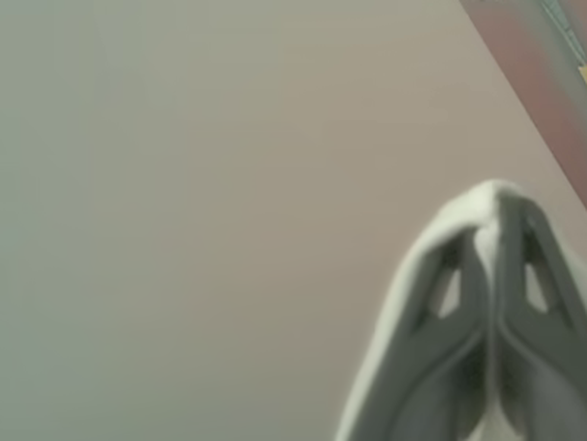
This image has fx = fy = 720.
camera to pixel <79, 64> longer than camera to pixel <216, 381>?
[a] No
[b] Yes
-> a
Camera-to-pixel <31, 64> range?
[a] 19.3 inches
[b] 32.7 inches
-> a
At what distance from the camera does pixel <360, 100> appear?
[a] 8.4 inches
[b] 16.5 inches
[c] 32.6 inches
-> b
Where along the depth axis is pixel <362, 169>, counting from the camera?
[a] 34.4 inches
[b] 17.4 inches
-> b
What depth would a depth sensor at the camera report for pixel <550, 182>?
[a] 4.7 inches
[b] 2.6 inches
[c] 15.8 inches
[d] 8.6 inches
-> c
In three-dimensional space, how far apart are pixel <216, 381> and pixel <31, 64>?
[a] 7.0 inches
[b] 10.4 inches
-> b
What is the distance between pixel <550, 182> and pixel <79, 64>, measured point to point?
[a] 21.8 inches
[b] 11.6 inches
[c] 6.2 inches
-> b
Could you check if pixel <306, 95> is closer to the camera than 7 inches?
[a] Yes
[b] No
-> b
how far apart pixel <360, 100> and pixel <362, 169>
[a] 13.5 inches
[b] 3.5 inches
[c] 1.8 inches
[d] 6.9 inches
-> c
